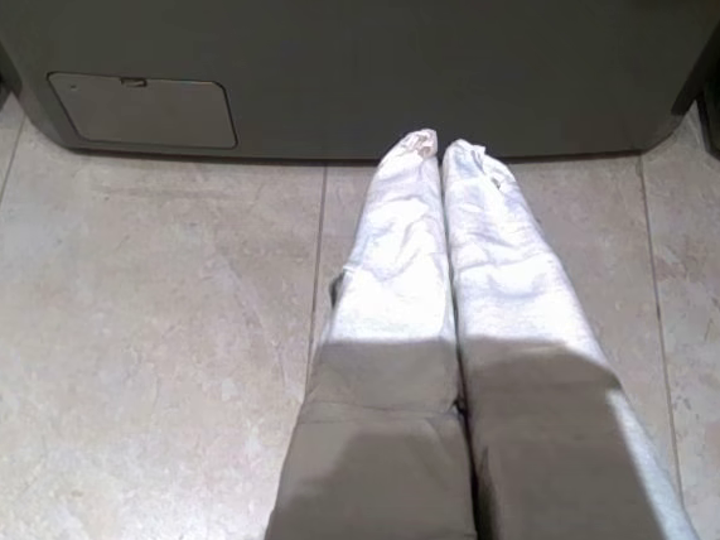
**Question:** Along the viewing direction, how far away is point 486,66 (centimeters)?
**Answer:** around 70.6 cm

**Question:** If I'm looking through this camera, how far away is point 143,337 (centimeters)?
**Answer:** around 79.3 cm

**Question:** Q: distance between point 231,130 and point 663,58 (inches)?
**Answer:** around 15.9 in

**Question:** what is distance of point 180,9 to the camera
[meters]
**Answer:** around 0.643 m

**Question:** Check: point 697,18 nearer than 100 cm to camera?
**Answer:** yes

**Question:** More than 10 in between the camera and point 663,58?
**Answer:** yes

